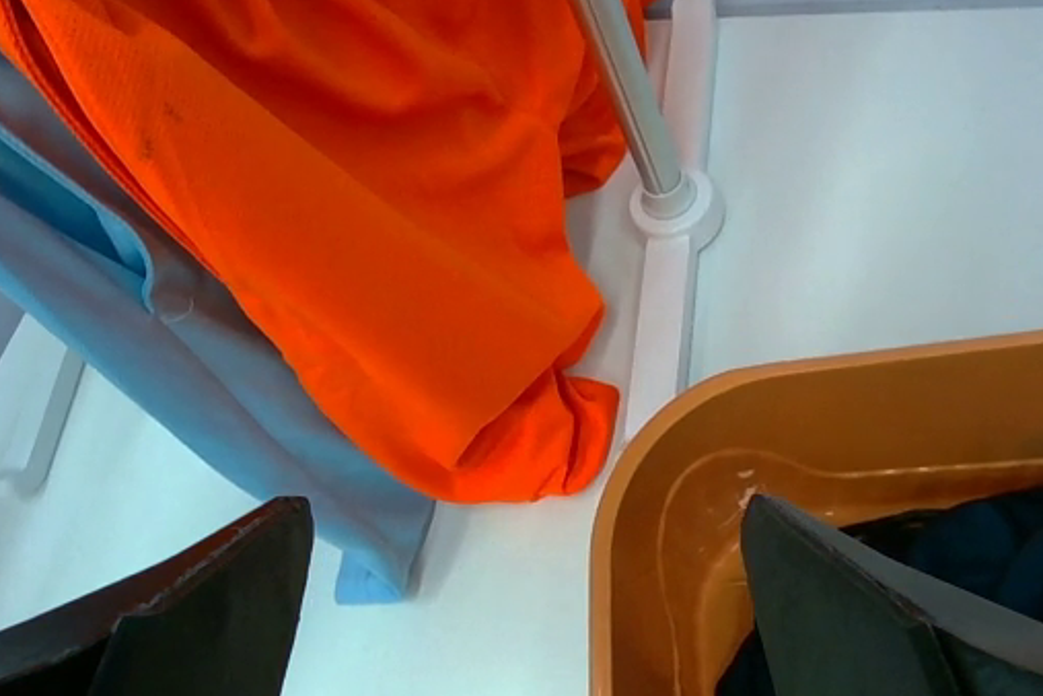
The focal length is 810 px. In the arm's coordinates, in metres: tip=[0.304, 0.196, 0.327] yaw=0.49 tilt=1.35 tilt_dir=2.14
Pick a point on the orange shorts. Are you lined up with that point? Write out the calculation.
Orange shorts: pixel (348, 97)
Where the gripper would land if lowered vertically: (727, 693)
Error right in the image ≈ -0.104 m
Error up in the image ≈ 0.217 m
Image right, in the arm's axes = (cos(yaw), sin(yaw)) = (cos(0.49), sin(0.49)) = (0.882, 0.471)
Image up, in the arm's axes = (-sin(yaw), cos(yaw)) = (-0.471, 0.882)
Move = error right · image right + error up · image up = -0.104 · (0.882, 0.471) + 0.217 · (-0.471, 0.882) = (-0.194, 0.142) m
Goal = tip + move = (0.304, 0.196) + (-0.194, 0.142) = (0.110, 0.338) m
Length of the move = √((-0.194)² + 0.142²) = 0.240 m
Lined up (within 0.02 m)? 0.240 ≥ 0.02, so no
